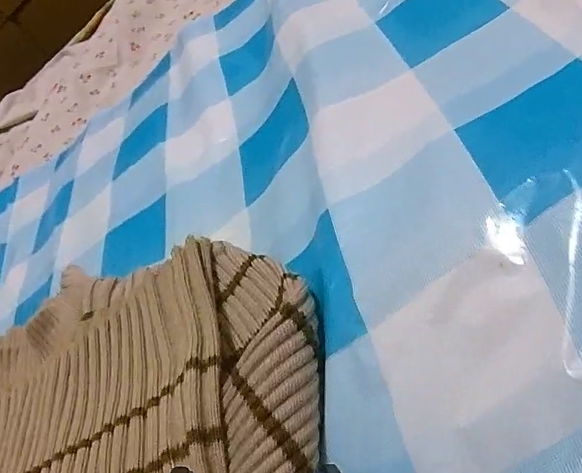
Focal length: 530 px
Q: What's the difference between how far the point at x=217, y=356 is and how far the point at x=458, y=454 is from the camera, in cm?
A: 5.7
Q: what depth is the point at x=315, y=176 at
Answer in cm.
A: 22.5
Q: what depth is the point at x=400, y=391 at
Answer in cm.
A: 14.9
